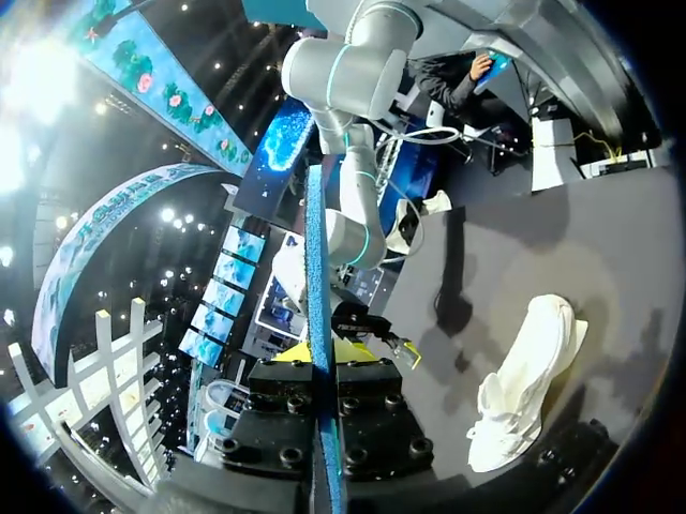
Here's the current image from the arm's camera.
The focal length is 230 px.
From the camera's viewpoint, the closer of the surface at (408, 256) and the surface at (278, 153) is the surface at (408, 256).
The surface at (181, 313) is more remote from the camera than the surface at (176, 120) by 2.50m.
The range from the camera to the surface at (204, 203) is 5.14m.
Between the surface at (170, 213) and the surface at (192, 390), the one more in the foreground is the surface at (170, 213).
